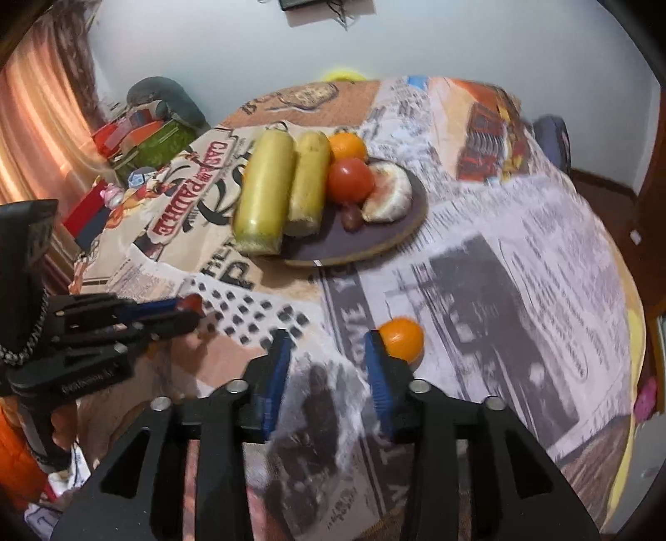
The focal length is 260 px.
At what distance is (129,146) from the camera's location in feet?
3.299

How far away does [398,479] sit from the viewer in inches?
4.18

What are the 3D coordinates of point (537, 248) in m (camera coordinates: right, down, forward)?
(0.184, -0.024, 0.167)

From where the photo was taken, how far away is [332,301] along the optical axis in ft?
0.604

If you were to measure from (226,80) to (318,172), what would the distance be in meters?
1.429

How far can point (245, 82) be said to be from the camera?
3.519 feet

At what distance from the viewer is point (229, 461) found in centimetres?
4.8

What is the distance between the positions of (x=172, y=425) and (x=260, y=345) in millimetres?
114

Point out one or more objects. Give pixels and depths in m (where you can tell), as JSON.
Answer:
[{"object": "tomato", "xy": [350, 179], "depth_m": 0.222}, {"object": "orange curtain", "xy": [38, 137]}, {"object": "small orange", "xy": [402, 337], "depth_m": 0.127}]

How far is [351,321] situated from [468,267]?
0.099m

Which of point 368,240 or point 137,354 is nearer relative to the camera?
point 137,354

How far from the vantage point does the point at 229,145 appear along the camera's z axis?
435 mm

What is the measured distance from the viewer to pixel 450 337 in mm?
151

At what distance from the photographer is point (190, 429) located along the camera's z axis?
0.201 feet

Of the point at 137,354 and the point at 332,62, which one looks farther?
the point at 332,62

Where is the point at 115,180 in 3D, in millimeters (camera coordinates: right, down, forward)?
(-1370, -623, 1173)

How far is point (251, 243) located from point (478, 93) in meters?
0.497

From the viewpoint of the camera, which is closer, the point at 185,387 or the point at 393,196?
the point at 185,387
